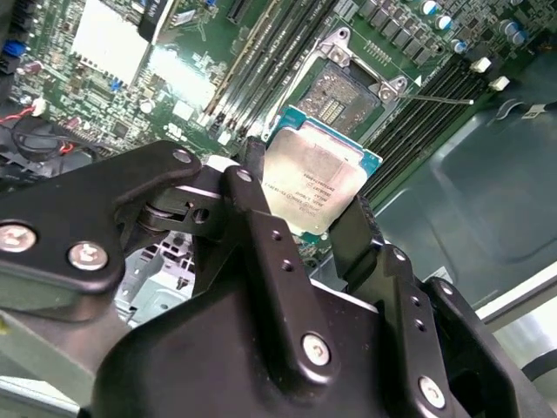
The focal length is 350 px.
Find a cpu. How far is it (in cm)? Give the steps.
Position in the image: (321, 174)
Edge pixels: (265, 150), (350, 201)
Apparent size = √((350 − 265)² + (201 − 150)²) = 99 px
Physical size ≈ 4.4 cm
Distance from the camera = focal length × physical size / apparent size = 350 × 4.4 / 99 = 15.6 cm
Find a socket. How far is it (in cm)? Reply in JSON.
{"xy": [344, 87], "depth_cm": 25.7}
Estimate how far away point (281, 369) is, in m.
0.061
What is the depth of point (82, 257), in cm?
6.2
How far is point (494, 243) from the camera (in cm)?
19.6
